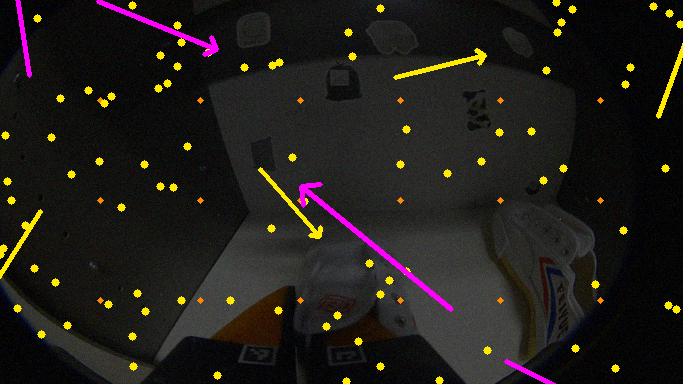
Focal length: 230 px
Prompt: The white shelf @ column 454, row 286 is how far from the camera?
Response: 172 mm

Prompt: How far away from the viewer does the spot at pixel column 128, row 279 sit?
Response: 93 mm

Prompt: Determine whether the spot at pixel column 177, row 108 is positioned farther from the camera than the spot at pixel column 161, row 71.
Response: yes

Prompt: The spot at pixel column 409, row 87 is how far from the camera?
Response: 185 mm

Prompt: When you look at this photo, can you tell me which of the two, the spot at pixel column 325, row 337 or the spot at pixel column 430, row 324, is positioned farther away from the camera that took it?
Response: the spot at pixel column 430, row 324

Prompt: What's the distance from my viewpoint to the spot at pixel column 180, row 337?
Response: 119 mm

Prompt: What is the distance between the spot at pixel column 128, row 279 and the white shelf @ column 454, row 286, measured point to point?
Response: 274 mm

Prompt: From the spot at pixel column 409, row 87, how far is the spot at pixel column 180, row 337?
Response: 345 mm

